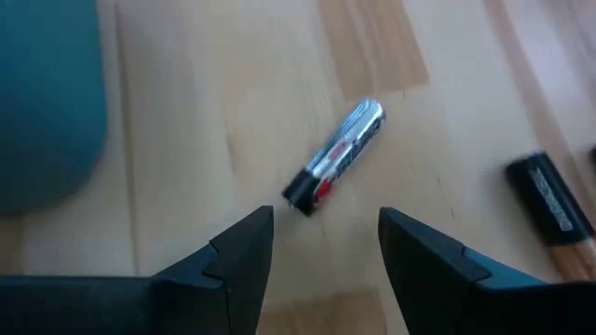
Quick one: gripper-relative move to the silvery battery at column 336, row 159, all three components? Answer: The fingertips will meet the silvery battery at column 336, row 159 after a gripper-frame move of 0.3 centimeters right, 2.0 centimeters up and 1.2 centimeters forward.
